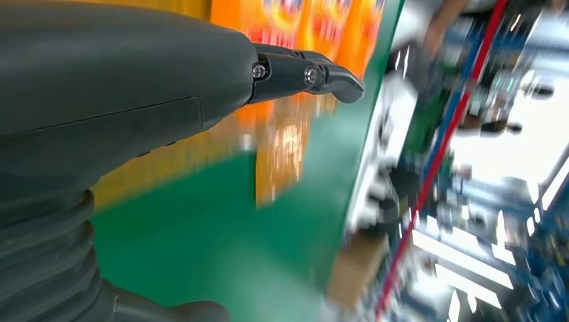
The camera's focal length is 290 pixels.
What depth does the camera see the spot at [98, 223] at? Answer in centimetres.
25.1 centimetres.
